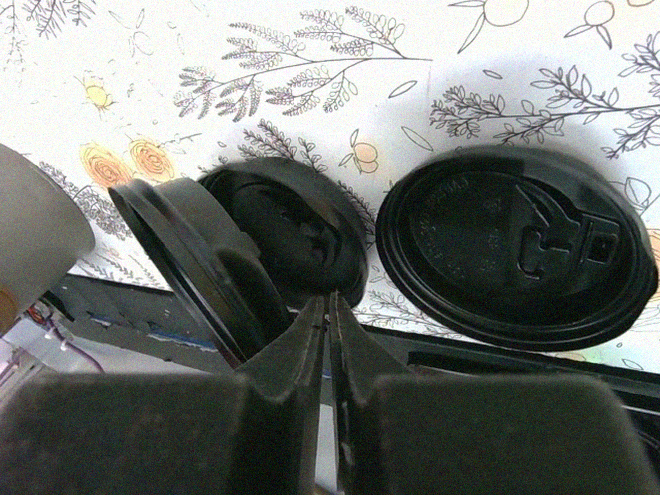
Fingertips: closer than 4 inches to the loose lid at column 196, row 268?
yes
